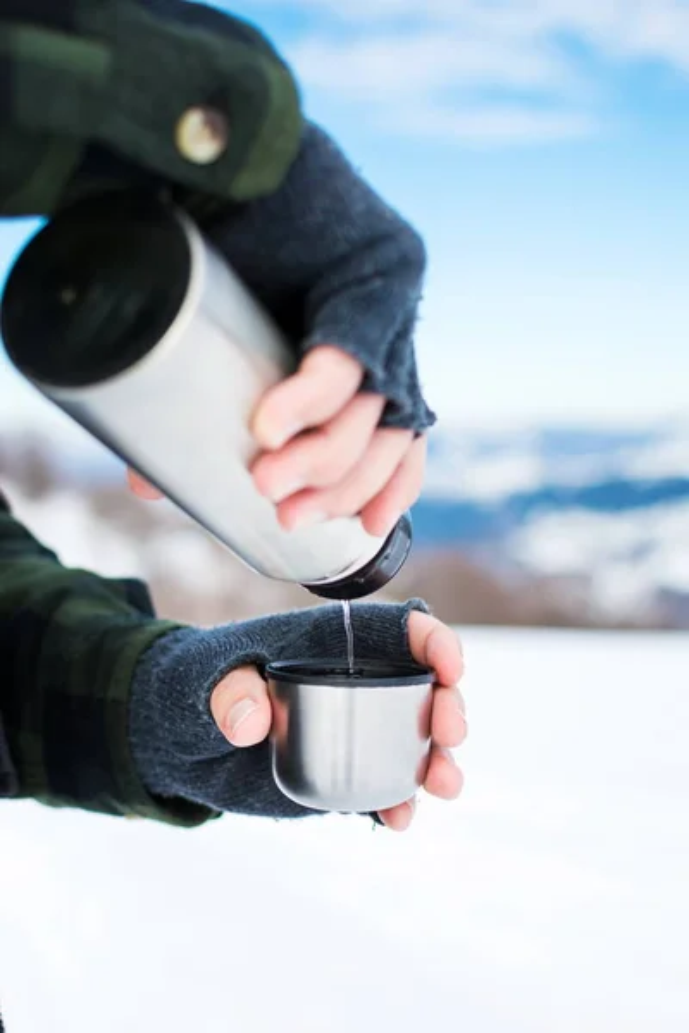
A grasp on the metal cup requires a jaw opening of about 7.3 centimetres.
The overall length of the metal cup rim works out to 8.4 centimetres.
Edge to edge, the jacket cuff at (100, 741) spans 11.4 centimetres.
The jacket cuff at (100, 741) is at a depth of 98.1 centimetres.
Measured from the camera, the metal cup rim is 84.0 centimetres away.
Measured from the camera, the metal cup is 81.6 centimetres away.
